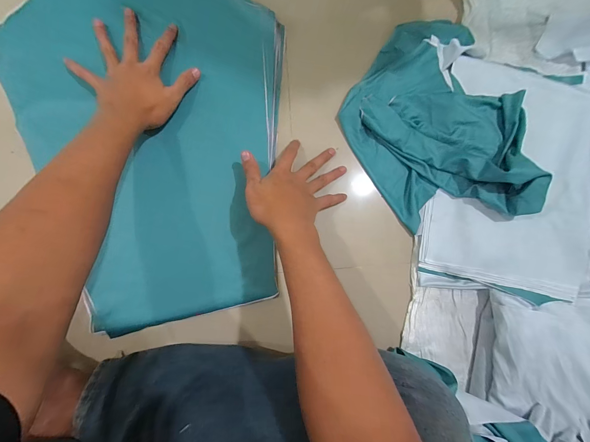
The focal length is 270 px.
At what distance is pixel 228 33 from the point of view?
0.452 meters

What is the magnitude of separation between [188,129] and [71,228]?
0.780 ft

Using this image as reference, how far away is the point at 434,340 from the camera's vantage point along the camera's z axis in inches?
18.39

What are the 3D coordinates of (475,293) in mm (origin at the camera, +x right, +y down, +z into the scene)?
(322, 129, 481)

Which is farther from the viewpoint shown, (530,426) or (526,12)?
(526,12)

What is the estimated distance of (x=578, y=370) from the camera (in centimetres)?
44.7

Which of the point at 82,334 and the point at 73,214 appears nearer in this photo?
the point at 73,214

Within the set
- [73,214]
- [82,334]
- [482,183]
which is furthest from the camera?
[482,183]

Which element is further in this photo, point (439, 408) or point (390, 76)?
point (390, 76)

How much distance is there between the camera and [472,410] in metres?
0.423

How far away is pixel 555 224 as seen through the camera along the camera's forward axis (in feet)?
1.487

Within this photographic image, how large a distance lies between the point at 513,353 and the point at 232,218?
495mm

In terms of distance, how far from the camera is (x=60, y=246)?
244 mm

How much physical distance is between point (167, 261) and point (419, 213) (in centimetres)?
42.8

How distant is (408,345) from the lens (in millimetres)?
456

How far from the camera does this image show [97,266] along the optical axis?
399 mm

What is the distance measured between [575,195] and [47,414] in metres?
0.859

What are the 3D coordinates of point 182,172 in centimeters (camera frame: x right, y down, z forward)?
(-17.9, -7.7, 42.8)

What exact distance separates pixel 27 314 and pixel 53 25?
43.7 centimetres

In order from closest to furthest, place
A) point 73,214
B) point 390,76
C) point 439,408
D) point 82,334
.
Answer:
point 73,214 → point 439,408 → point 82,334 → point 390,76

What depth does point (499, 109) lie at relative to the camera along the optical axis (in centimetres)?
47.0

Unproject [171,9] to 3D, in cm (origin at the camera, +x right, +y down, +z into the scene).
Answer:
(-20.3, -34.8, 44.3)

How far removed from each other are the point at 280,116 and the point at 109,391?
0.467 meters
